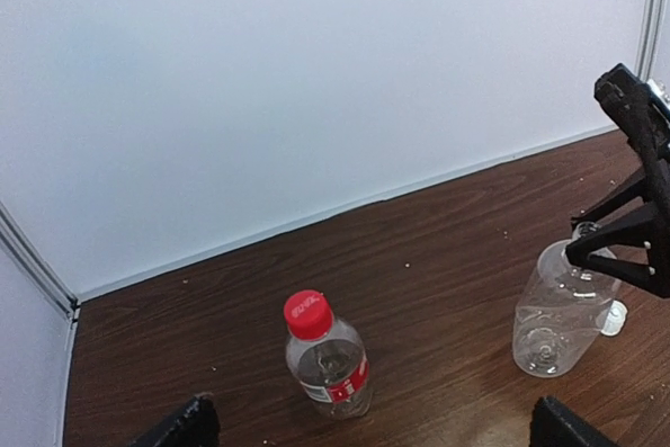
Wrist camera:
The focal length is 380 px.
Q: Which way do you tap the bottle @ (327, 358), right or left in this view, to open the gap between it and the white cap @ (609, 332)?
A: left
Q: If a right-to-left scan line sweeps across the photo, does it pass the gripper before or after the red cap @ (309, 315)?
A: before
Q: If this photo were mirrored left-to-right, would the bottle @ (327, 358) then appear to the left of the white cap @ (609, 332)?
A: no
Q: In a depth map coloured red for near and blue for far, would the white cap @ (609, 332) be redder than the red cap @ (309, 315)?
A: no
